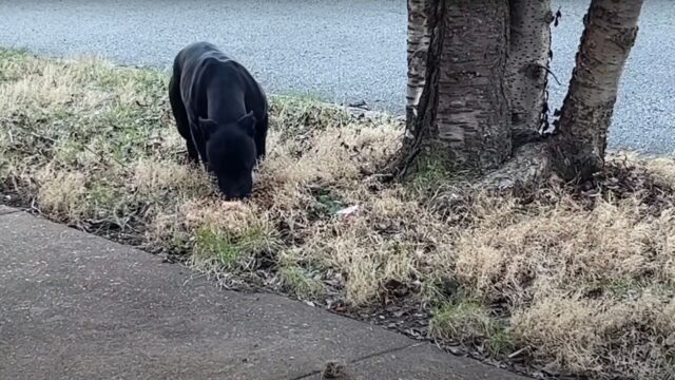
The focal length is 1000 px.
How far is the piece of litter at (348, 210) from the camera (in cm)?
516.0
